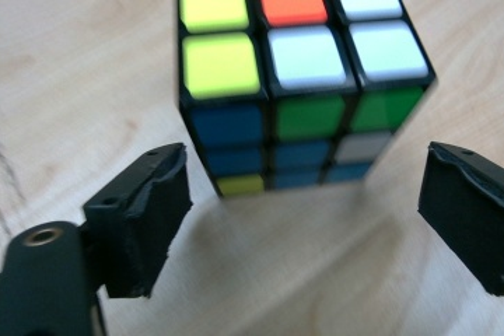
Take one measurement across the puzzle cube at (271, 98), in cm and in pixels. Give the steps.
Real size ≈ 5.4 cm
Edge pixels: (179, 98), (420, 98)
Size in the image = 420 − 179 = 241 px
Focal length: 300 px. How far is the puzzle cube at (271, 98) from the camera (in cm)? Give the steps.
Depth = focal length × real size ÷ size in the image = 300 × 5.4 ÷ 241 = 6.7 cm
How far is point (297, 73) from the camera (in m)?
0.066
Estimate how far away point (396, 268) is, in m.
0.102
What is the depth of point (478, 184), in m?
0.074
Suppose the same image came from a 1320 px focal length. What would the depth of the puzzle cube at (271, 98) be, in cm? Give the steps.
Depth = focal length × real size ÷ size in the image = 1320 × 5.4 ÷ 241 = 29.6 cm
